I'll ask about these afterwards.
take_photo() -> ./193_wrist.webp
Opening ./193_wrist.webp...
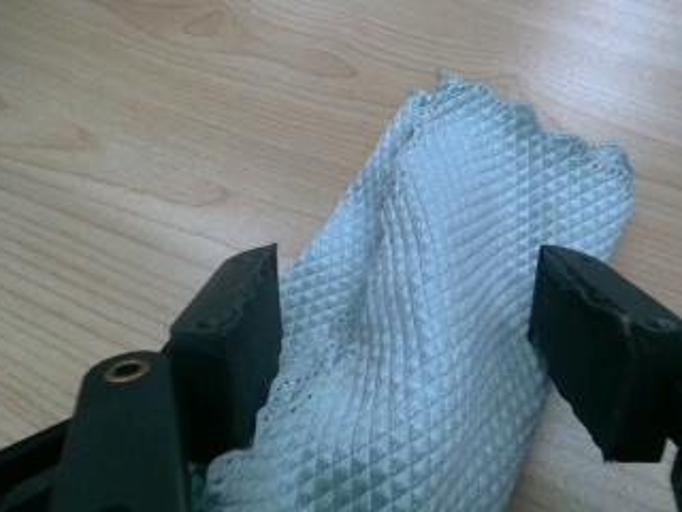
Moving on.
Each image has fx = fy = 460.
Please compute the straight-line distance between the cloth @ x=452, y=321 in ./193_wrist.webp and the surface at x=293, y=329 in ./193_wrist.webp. approx. 33 mm
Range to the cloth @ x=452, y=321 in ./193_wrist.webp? approx. 83 mm
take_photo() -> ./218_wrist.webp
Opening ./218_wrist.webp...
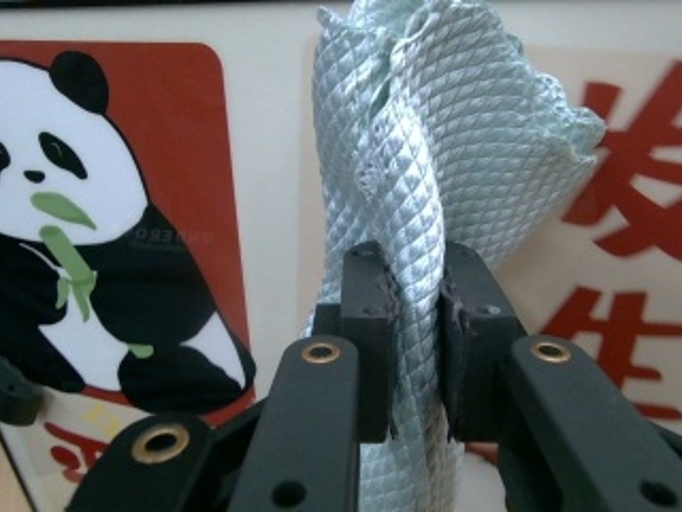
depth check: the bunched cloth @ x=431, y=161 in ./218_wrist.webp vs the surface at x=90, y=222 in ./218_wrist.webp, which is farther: the surface at x=90, y=222 in ./218_wrist.webp
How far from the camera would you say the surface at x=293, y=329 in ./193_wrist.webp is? approx. 96 mm
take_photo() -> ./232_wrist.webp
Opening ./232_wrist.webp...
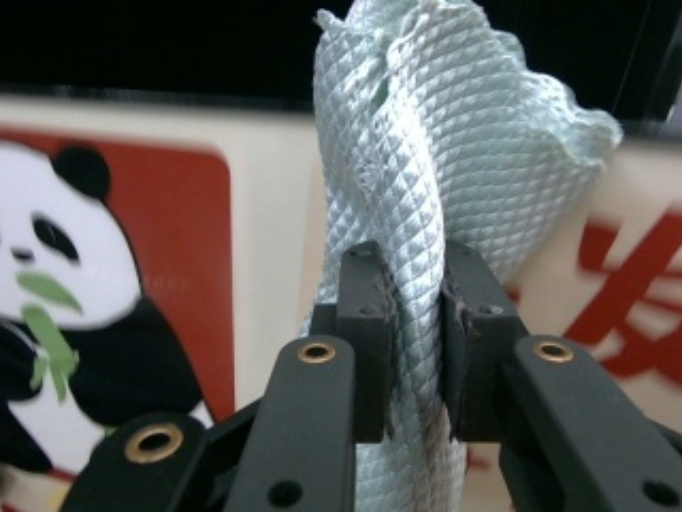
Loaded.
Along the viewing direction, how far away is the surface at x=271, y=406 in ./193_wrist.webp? approx. 85 mm
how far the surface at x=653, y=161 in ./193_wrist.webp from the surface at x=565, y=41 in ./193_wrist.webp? approx. 53 mm
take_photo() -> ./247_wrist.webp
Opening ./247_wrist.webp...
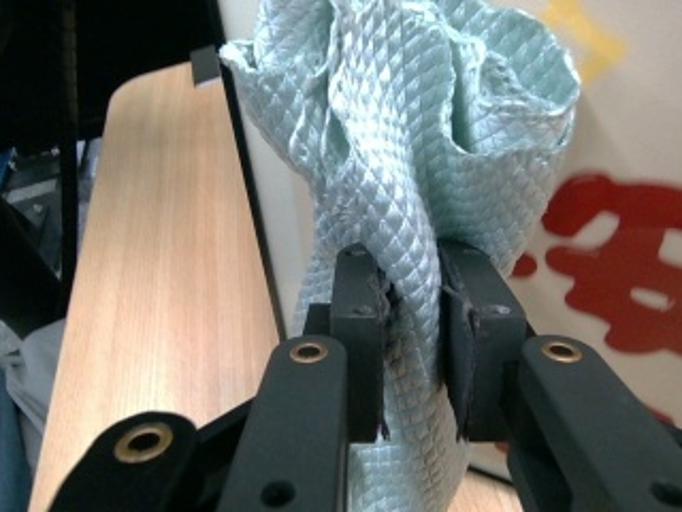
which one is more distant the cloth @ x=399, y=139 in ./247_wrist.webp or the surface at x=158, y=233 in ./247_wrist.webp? the surface at x=158, y=233 in ./247_wrist.webp
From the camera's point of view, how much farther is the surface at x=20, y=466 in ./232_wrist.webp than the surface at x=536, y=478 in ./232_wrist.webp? approx. 134 mm
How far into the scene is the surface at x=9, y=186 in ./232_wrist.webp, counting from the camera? approx. 153 mm
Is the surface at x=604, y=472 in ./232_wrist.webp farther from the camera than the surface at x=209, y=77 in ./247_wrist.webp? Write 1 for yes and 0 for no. 0
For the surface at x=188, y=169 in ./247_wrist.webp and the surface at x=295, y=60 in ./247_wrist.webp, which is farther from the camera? the surface at x=188, y=169 in ./247_wrist.webp
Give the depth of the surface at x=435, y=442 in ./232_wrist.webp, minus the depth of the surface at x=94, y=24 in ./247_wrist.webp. -922 mm
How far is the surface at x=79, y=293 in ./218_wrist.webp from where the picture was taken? approx. 181 mm
